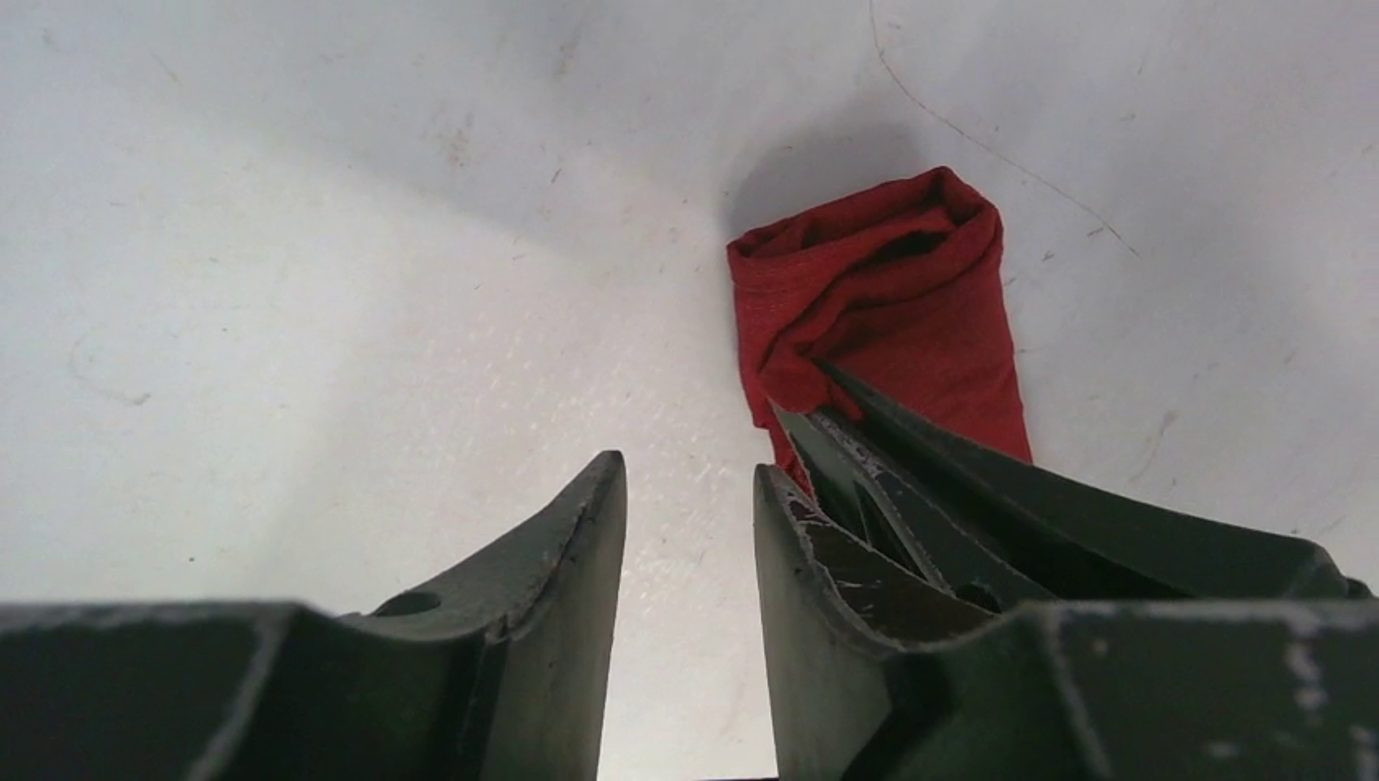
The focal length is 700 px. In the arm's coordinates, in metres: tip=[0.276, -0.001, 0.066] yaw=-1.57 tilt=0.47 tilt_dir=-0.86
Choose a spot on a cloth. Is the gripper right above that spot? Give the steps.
Cloth: pixel (869, 275)
Spot straight below the gripper: (613, 351)
Gap right in the image: about 0.070 m
Gap up in the image: about 0.017 m
Image right, in the arm's axes = (cos(yaw), sin(yaw)) = (cos(-1.57), sin(-1.57)) = (0.001, -1.000)
Image up, in the arm's axes = (-sin(yaw), cos(yaw)) = (1.000, 0.001)
Move = gap right * image right + gap up * image up = 0.070 * (0.001, -1.000) + 0.017 * (1.000, 0.001) = (0.017, -0.070) m
New position = tip + move = (0.276, -0.001) + (0.017, -0.070) = (0.293, -0.071) m
Length of the move = sqrt(0.017^2 + (-0.070)^2) = 0.072 m
Lined up (within 0.02 m)? 0.072 >= 0.02, so no
